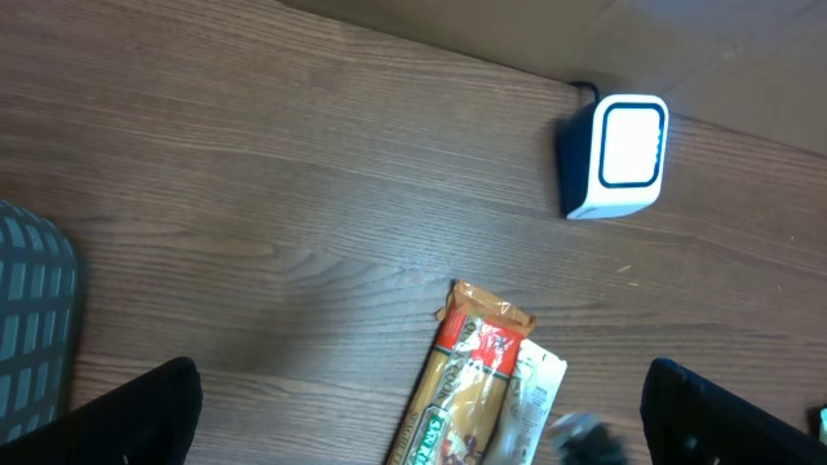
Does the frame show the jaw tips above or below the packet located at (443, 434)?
The jaw tips appear above the packet located at (443, 434) in the frame.
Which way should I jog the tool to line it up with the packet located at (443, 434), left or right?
Right, that's it.
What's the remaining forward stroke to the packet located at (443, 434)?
I'd say 202 mm.
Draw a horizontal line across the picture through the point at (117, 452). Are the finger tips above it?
Yes.
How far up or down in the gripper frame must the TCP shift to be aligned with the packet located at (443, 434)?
The packet located at (443, 434) is 273 mm down.
